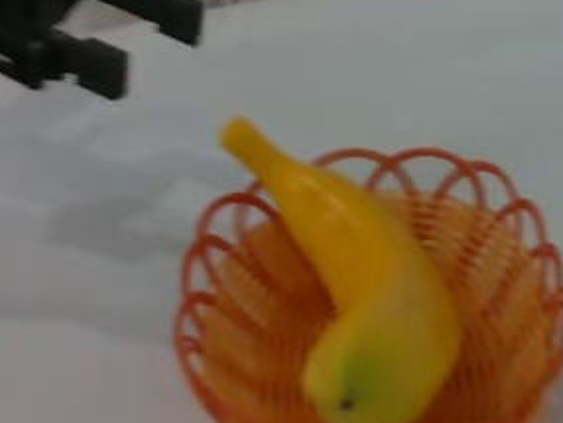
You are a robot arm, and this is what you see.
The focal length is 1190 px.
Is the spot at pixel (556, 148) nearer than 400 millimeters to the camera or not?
no
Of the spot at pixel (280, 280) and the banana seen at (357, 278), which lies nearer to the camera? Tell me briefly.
the banana seen at (357, 278)
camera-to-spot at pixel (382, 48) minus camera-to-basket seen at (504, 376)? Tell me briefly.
324 millimeters behind.
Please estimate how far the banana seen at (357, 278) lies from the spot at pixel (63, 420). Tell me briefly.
112 millimeters
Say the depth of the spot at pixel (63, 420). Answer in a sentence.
It's about 410 millimeters away.
